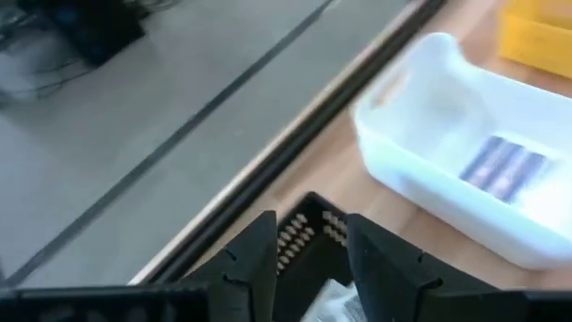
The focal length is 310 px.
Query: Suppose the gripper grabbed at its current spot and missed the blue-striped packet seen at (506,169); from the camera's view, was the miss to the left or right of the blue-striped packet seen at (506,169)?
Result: left
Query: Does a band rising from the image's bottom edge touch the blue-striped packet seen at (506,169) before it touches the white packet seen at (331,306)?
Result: no
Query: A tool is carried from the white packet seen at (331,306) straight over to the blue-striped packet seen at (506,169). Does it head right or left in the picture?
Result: right
